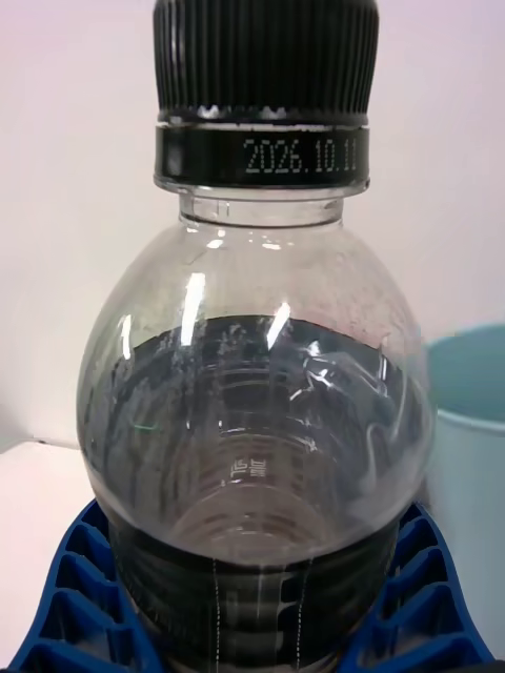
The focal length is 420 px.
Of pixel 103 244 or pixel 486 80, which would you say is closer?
pixel 486 80

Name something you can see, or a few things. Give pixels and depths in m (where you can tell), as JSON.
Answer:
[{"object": "bottle", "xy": [258, 421]}, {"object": "light blue bin", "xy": [467, 452], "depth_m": 0.241}]

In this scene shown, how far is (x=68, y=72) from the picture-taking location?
0.50m

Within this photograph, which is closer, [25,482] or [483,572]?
[483,572]

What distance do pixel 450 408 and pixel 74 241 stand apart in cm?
54.8

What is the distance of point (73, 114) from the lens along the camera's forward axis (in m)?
0.52

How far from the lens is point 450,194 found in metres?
0.34

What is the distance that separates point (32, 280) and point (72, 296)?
0.10 m

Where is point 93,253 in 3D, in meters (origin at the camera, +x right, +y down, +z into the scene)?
(-0.227, -0.126, 0.604)

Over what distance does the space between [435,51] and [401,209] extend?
118 mm

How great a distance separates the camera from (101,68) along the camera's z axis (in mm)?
473

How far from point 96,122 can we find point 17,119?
0.502 ft

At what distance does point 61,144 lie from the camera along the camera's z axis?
55.0 centimetres

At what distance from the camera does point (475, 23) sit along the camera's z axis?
295mm

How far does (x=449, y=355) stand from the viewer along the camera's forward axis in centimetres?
34.6

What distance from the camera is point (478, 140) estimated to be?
0.32m

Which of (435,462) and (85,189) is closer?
(435,462)

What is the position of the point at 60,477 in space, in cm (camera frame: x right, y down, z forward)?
(-36.3, 26.8, 79.5)
